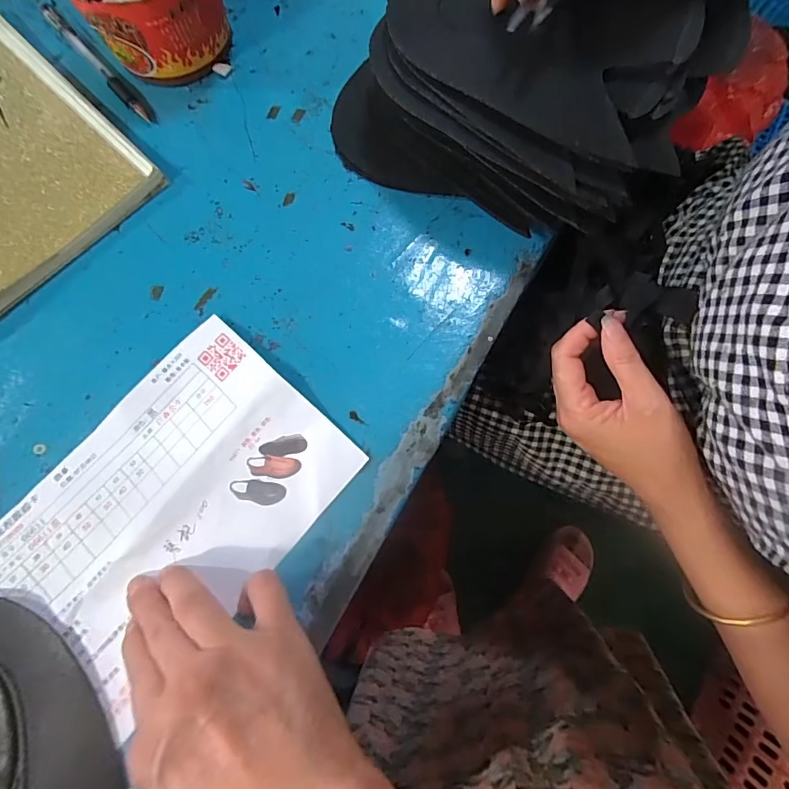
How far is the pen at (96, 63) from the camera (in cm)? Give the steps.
Edge pixels: (43, 3), (155, 123)
Physical size across the line of sight ≈ 13.9 cm
Size in the image = √((155 - 43)² + (123 - 3)²) = 164 px
Focal length ≈ 460 px
Distance = focal length · physical size / size in the image = 460 · 13.9 / 164 = 39.0 cm
